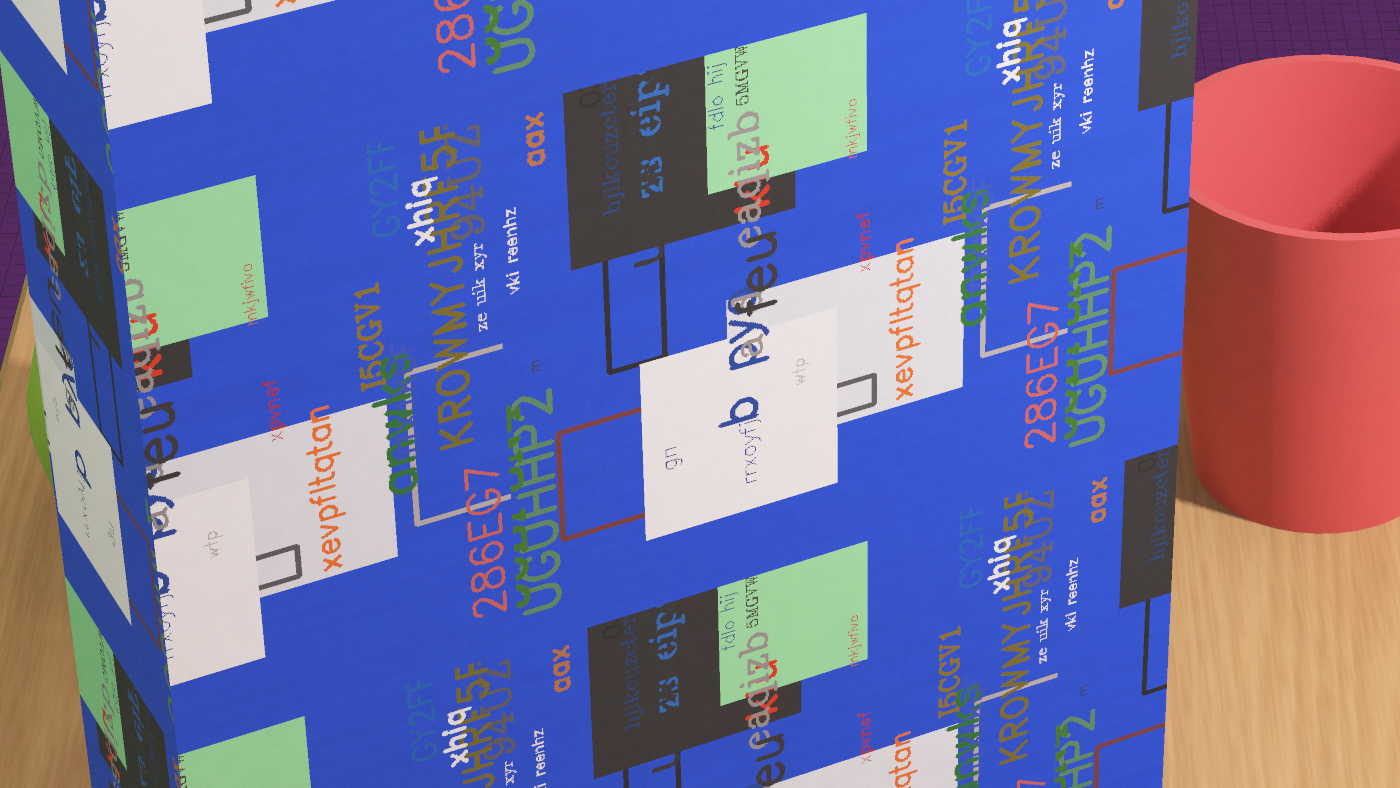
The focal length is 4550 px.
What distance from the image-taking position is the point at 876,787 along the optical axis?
0.822 meters

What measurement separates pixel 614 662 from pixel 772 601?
1.19 inches

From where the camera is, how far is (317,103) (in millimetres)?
692

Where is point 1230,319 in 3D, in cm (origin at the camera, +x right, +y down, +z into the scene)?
(12.0, -1.7, 103.2)

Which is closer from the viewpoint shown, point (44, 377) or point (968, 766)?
point (44, 377)

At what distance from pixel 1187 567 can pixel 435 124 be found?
0.392 metres

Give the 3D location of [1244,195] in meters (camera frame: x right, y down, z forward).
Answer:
(0.129, -0.047, 1.078)

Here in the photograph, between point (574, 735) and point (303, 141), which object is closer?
point (303, 141)

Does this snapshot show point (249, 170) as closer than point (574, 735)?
Yes

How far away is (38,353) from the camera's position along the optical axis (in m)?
0.759

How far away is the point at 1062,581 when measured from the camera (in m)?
0.816

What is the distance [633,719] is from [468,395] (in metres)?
0.081

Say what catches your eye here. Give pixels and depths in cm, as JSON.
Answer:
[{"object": "cup", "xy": [1296, 295], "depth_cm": 101.7}]

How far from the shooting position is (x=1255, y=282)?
3.344 ft

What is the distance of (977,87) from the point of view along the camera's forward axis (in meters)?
0.748

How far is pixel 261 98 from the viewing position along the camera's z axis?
687 mm

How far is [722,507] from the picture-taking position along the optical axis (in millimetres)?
770

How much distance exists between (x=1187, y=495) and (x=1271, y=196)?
7.4cm
